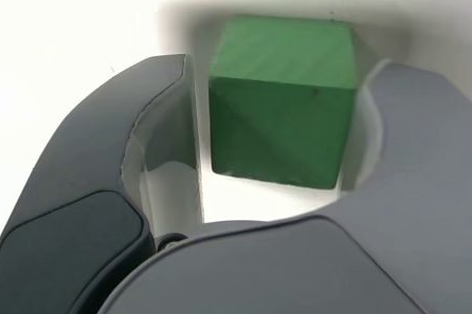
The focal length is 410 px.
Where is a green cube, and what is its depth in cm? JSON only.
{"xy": [282, 82], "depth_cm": 10.9}
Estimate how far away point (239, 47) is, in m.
0.125
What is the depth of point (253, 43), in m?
0.126
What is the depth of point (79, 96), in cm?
18.9
